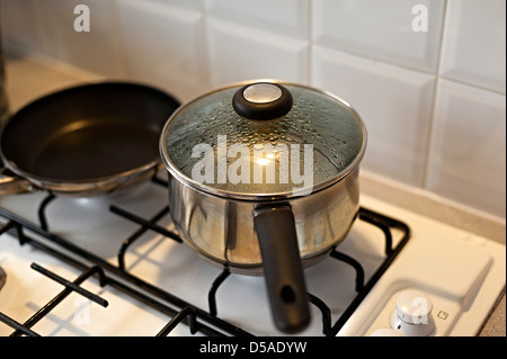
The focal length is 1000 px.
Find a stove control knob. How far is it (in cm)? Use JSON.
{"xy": [414, 314], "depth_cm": 87.1}
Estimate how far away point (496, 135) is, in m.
0.959
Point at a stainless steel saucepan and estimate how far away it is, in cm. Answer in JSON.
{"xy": [266, 181], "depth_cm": 82.4}
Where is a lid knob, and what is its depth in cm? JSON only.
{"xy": [263, 101], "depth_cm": 85.0}
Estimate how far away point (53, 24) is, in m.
1.276
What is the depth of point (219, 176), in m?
0.833
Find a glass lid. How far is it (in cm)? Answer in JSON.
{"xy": [264, 140], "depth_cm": 84.7}
